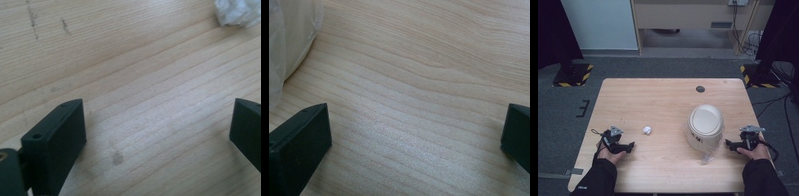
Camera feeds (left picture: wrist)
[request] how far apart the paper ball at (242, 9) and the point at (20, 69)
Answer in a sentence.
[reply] The direct distance between the paper ball at (242, 9) and the point at (20, 69) works out to 15.4cm.
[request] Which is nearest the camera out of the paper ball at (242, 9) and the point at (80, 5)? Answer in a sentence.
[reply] In the depth comparison of the paper ball at (242, 9) and the point at (80, 5), the closer one is the paper ball at (242, 9).
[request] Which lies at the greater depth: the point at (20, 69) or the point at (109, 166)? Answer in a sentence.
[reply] When the point at (20, 69) and the point at (109, 166) are compared by camera distance, the farther is the point at (20, 69).
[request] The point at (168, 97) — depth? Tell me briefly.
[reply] The point at (168, 97) sits 12.2cm from the camera.
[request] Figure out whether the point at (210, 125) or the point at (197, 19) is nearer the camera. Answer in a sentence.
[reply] Out of the point at (197, 19) and the point at (210, 125), closest to the camera is the point at (210, 125).
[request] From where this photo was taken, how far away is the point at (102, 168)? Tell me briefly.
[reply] Measured from the camera, the point at (102, 168) is 10.6cm away.
